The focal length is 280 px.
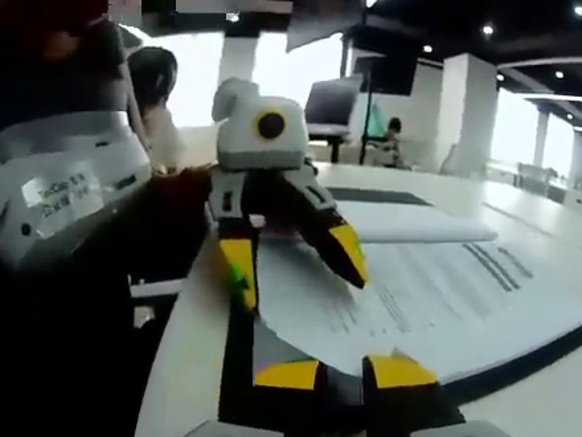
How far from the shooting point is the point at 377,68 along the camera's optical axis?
6.451 ft

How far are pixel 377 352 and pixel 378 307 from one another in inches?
1.84

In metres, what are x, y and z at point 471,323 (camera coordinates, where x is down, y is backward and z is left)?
(0.075, -0.157, -0.124)

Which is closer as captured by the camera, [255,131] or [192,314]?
[192,314]

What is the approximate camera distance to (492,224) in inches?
15.61

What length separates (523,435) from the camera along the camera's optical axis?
0.07 meters

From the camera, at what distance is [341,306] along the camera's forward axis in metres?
0.19

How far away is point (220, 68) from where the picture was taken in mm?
4258

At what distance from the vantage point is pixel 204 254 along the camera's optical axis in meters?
0.26

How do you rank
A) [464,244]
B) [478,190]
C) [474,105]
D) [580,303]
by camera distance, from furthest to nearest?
[474,105] → [478,190] → [464,244] → [580,303]

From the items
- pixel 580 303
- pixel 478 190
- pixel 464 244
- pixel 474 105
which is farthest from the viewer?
pixel 474 105

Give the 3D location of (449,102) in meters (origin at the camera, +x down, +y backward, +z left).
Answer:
(-2.038, -3.936, -2.605)

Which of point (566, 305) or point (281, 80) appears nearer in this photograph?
point (566, 305)

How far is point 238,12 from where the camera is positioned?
11.339 ft

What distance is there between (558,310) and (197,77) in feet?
16.99

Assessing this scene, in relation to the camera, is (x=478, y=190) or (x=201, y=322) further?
(x=478, y=190)

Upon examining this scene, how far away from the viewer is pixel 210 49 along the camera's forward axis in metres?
4.10

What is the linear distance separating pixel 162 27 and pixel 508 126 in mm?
6717

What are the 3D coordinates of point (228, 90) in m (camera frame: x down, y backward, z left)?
(-0.114, -0.232, 0.061)

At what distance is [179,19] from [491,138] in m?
5.84

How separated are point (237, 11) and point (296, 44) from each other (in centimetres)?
334.4

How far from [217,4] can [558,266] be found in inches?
182.73

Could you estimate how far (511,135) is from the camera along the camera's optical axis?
4.01 metres
